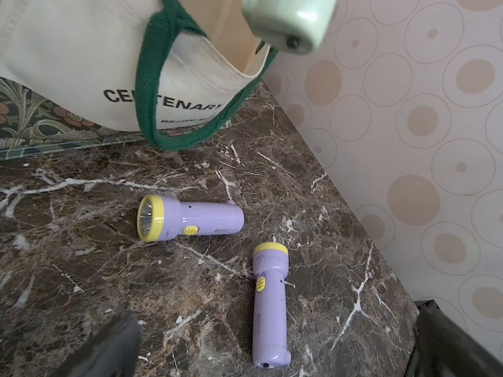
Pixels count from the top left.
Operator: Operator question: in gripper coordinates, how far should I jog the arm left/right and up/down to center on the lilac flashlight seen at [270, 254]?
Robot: 0.7 centimetres to the left, 15.2 centimetres down.
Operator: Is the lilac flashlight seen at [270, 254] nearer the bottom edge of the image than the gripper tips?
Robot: No.
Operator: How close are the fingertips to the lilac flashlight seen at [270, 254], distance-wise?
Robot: 24.8 centimetres.
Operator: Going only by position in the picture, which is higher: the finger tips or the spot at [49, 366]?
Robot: The finger tips.
